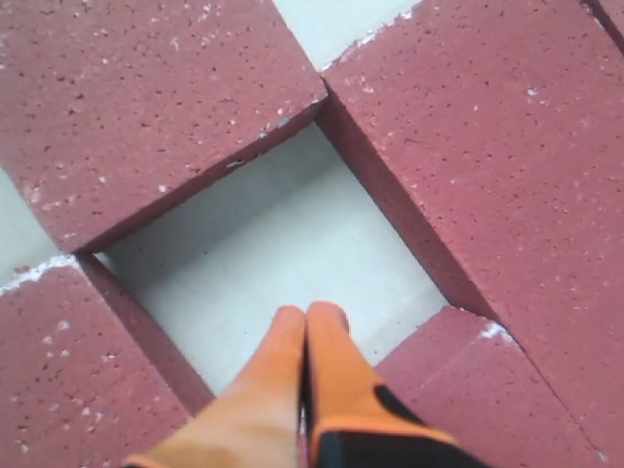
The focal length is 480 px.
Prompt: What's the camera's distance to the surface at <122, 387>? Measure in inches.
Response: 7.0in

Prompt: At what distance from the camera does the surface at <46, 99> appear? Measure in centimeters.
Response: 18.2cm

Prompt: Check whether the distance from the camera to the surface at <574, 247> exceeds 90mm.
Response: yep

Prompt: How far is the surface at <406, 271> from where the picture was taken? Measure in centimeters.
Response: 24.6cm

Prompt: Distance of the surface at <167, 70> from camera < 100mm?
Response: nope

